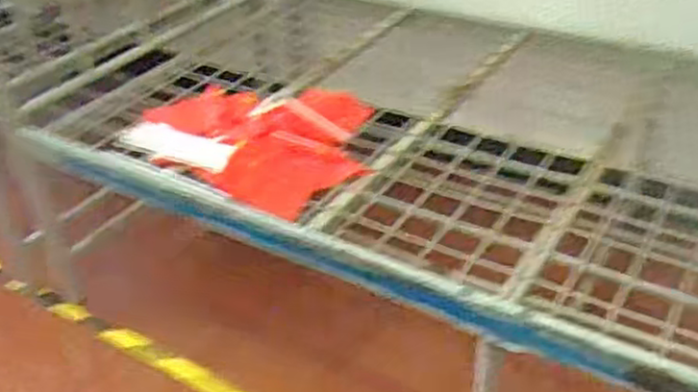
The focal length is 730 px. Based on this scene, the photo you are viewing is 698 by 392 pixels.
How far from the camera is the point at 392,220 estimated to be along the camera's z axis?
3.729 feet

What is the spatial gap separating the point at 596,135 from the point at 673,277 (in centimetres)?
42.1

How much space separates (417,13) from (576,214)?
82.2 cm

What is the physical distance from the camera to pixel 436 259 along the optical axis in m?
1.058

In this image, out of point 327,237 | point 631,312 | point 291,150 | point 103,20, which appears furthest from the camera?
point 103,20

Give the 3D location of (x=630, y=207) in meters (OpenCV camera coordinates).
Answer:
(0.440, 0.017, 1.148)

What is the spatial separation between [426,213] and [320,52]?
2.313ft

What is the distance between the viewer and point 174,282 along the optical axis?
1740 millimetres

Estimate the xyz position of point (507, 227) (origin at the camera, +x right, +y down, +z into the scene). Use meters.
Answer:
(0.236, 0.047, 1.096)

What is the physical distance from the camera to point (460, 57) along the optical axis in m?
1.565

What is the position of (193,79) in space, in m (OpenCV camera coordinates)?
(-0.339, -0.255, 1.601)

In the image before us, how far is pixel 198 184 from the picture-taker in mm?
1196

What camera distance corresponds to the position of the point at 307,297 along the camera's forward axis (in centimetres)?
176.5

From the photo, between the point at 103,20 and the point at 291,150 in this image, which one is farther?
the point at 103,20

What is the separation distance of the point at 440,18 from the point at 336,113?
1.570 ft

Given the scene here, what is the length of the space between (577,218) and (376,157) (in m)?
0.356

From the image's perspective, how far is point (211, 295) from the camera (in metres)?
1.764

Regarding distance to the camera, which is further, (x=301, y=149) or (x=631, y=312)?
(x=301, y=149)

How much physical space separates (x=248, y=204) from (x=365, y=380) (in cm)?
72.5

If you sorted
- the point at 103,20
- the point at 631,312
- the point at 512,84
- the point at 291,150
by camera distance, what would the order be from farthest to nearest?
the point at 103,20, the point at 512,84, the point at 291,150, the point at 631,312

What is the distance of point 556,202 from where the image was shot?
3.734ft

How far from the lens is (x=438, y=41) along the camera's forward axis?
1.631 m

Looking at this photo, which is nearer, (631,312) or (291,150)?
(631,312)
